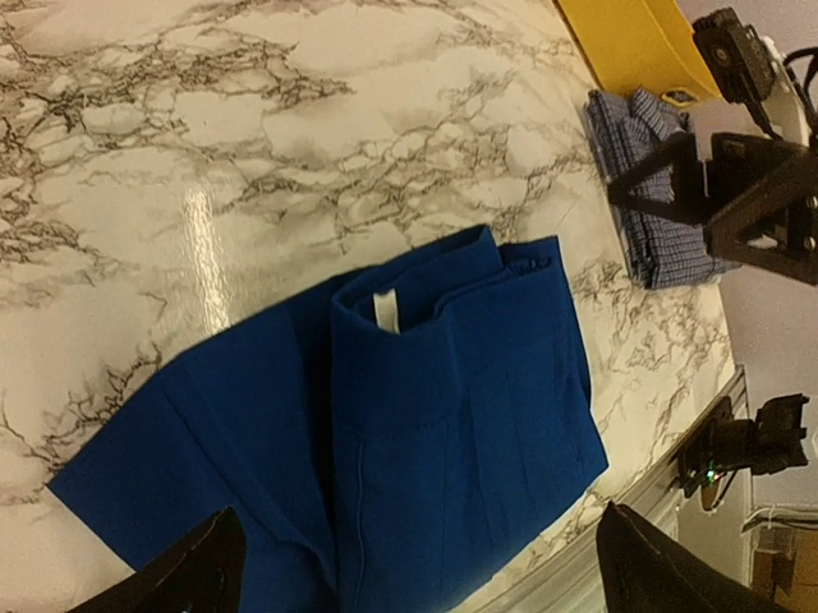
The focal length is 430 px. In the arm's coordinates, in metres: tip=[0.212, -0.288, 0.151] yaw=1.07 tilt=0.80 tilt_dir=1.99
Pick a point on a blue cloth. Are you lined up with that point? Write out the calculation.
Blue cloth: pixel (387, 465)
Spot straight below the gripper: (298, 469)
Gap right in the image ≈ 0.025 m
Gap up in the image ≈ 0.006 m
Image right, in the arm's axes = (cos(yaw), sin(yaw)) = (cos(1.07), sin(1.07)) = (0.480, 0.877)
Image up, in the arm's axes = (-sin(yaw), cos(yaw)) = (-0.877, 0.480)
Move = gap right * image right + gap up * image up = 0.025 * (0.480, 0.877) + 0.006 * (-0.877, 0.480) = (0.007, 0.025) m
Target = tip + move = (0.212, -0.288) + (0.007, 0.025) = (0.219, -0.263) m
Distance to move = sqrt(0.007^2 + 0.025^2) = 0.026 m
Lined up (within 0.02 m)? 0.026 >= 0.02, so no
